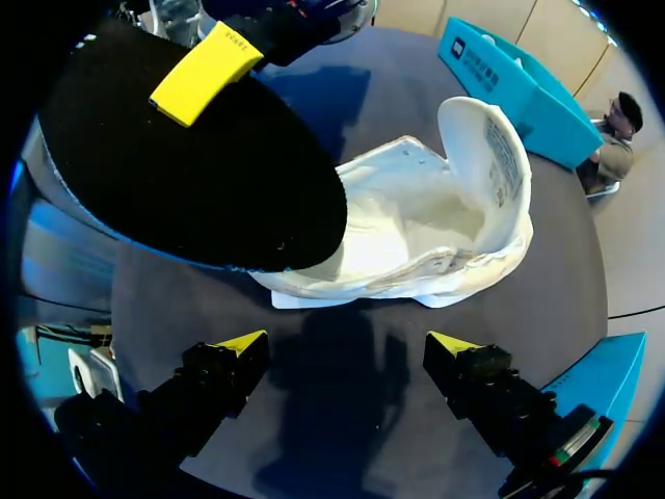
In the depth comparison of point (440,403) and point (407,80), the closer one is point (440,403).
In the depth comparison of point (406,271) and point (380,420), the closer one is point (406,271).
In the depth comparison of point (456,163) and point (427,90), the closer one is point (456,163).
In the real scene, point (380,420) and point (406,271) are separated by 17 centimeters, point to point.
